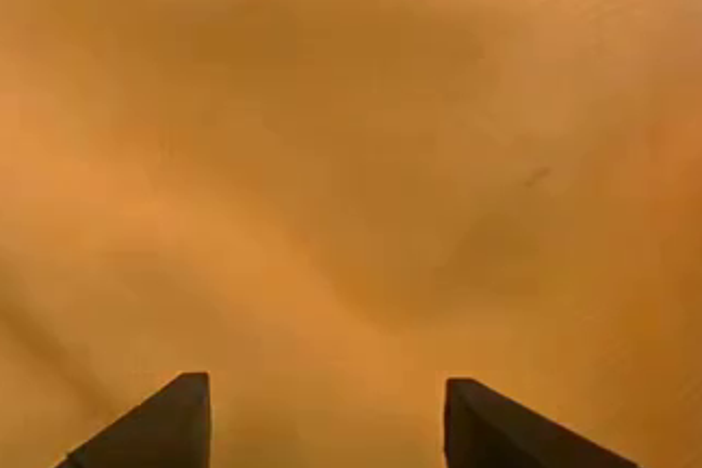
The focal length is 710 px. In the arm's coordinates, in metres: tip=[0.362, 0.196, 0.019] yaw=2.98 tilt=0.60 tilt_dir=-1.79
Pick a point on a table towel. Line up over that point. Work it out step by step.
Table towel: at (306, 319)
Going straight down, the gripper lands at: (328, 401)
Error right in the picture ≈ -0.003 m
Error up in the picture ≈ 0.015 m
Picture right, in the arm's axes = (cos(yaw), sin(yaw)) = (cos(2.98), sin(2.98)) = (-0.987, 0.161)
Picture up, in the arm's axes = (-sin(yaw), cos(yaw)) = (-0.161, -0.987)
Move = error right · picture right + error up · picture up = -0.003 · (-0.987, 0.161) + 0.015 · (-0.161, -0.987) = (0.001, -0.015) m
New position = tip + move = (0.362, 0.196) + (0.001, -0.015) = (0.363, 0.181) m
Distance to move = √(0.001² + (-0.015)²) = 0.015 m
Lined up before moving (within 0.02 m)? 0.015 < 0.02, so yes
